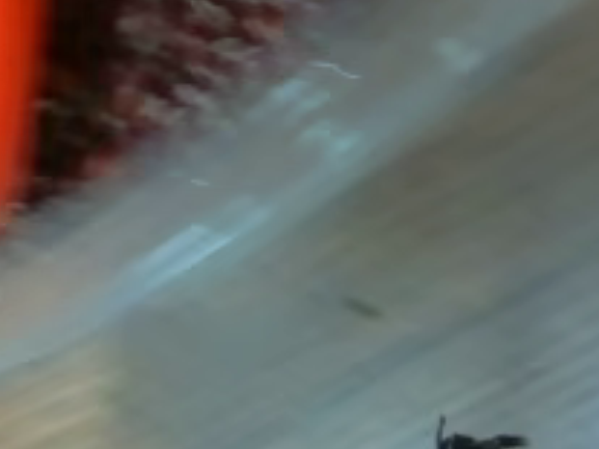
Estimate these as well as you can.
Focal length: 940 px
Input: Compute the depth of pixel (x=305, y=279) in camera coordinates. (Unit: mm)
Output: 204 mm
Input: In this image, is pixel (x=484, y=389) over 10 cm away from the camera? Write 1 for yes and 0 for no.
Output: 1
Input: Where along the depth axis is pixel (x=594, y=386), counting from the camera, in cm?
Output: 20.8 cm
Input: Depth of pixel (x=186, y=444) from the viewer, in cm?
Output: 21.7 cm
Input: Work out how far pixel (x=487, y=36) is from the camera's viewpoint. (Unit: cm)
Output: 18.7 cm
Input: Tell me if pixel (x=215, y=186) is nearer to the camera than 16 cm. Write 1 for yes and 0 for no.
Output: 0
